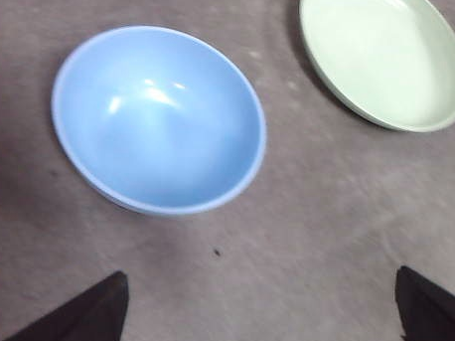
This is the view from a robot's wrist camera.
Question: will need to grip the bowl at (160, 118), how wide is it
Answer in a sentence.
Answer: I'd estimate 14.0 cm.

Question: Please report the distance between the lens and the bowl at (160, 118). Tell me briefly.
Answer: Approximately 34.4 cm.

